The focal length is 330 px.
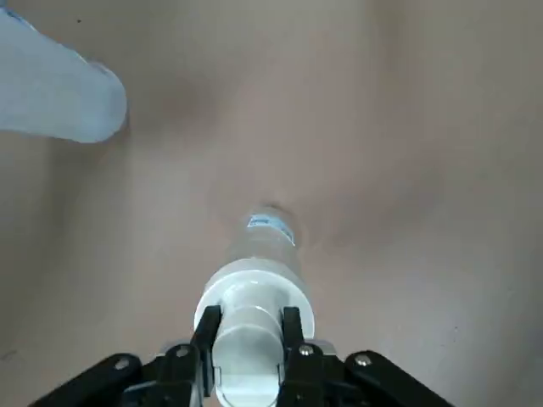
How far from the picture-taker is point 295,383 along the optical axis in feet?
0.281

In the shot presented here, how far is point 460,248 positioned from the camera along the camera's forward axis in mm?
393

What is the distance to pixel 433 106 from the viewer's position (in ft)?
1.224

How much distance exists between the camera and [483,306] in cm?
40.3

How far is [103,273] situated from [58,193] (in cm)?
10.4

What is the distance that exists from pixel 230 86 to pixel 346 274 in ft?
0.838

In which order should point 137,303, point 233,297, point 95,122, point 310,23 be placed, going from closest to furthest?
1. point 233,297
2. point 95,122
3. point 310,23
4. point 137,303

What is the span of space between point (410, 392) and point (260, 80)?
339 millimetres

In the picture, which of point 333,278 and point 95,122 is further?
point 333,278

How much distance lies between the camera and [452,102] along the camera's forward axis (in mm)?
373

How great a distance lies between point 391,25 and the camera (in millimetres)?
362

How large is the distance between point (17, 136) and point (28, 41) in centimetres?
17.3

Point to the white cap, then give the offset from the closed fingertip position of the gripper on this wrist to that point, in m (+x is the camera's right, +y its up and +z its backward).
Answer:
(248, 292), offset (-0.003, 0.014, 0.005)

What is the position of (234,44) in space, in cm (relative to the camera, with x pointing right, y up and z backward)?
(-4.2, 17.6, -35.9)

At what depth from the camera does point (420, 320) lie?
40.2cm

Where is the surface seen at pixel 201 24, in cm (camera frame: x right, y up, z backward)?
(-7.7, 19.7, -35.5)

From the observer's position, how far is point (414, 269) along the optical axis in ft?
1.293
